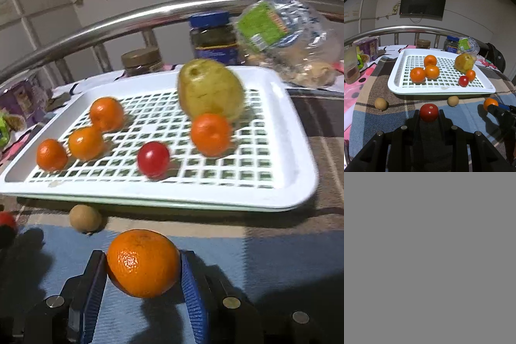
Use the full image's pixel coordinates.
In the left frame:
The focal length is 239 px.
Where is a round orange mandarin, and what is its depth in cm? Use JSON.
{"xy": [143, 264], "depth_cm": 10.7}
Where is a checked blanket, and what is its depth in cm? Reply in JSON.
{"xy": [336, 267], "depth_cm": 11.1}
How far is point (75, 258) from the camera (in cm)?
18.4
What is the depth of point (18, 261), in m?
0.198
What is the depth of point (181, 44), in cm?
132.4
